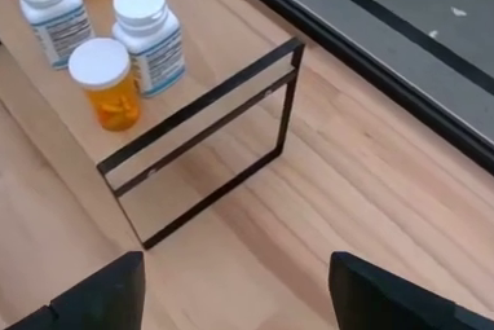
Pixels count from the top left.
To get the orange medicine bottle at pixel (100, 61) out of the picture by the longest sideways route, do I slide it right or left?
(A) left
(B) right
B
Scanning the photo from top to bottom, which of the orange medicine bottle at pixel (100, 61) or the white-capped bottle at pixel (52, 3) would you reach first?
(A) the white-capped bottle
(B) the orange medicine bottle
A
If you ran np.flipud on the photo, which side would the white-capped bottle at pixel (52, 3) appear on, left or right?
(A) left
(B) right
A
